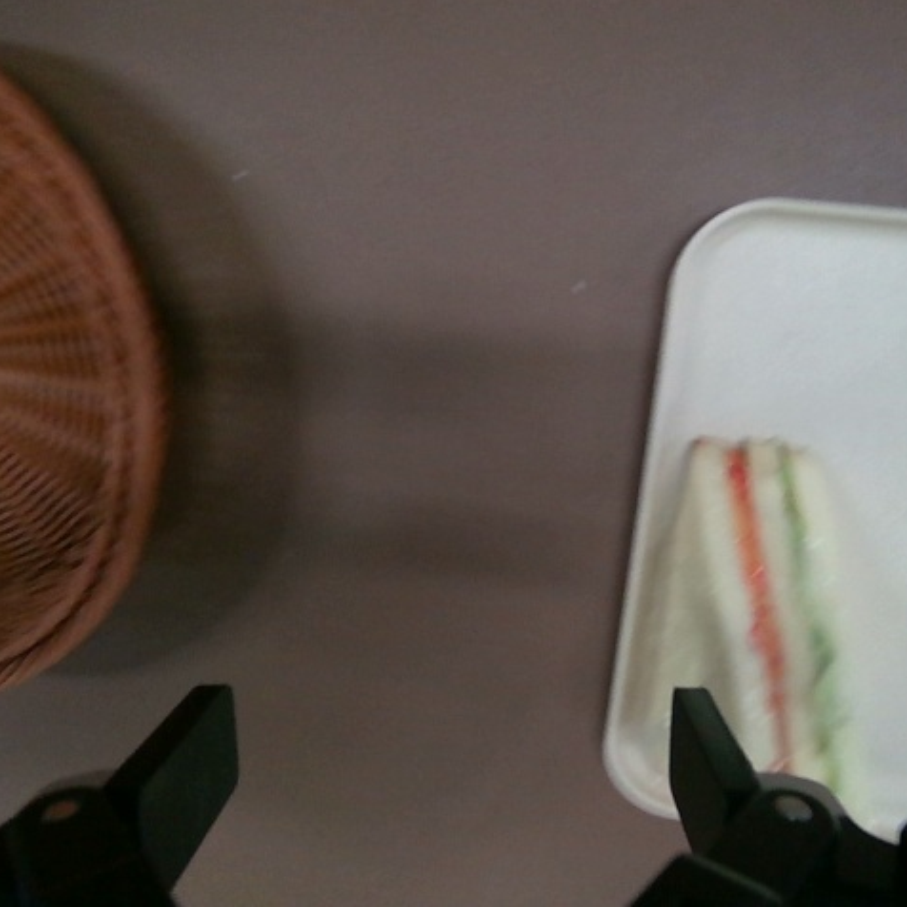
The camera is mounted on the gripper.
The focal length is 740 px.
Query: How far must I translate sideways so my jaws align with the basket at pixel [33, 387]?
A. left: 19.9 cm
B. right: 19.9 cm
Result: A.
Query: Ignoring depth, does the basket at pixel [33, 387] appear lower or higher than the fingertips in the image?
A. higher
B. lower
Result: A.
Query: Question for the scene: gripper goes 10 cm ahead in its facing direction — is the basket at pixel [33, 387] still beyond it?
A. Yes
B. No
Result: A.
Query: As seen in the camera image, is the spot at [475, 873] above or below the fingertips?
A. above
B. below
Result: B.
